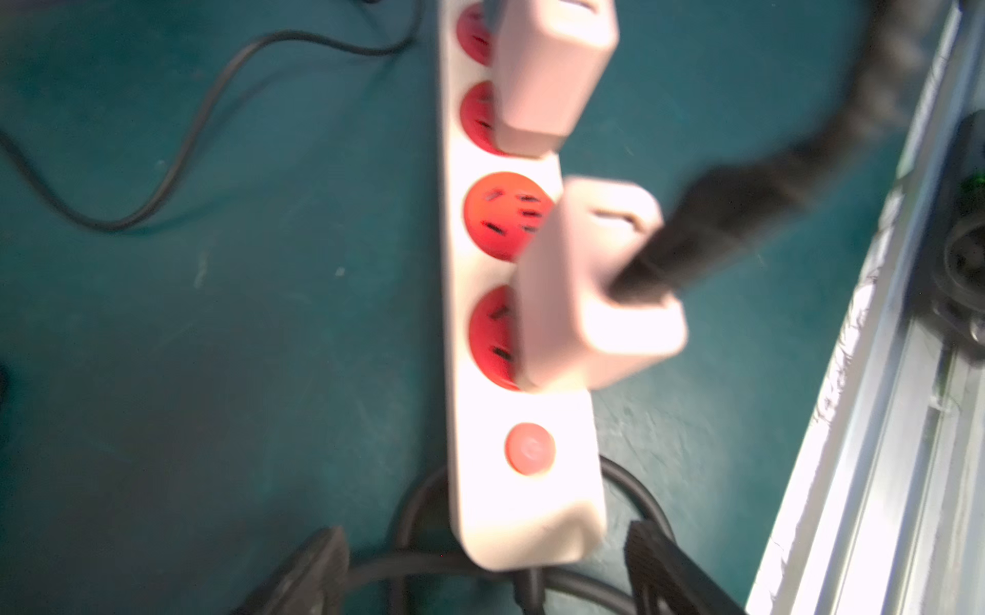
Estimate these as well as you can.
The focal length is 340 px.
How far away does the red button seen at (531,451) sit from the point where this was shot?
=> 4.1 inches.
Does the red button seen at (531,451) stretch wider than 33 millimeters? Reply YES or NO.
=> NO
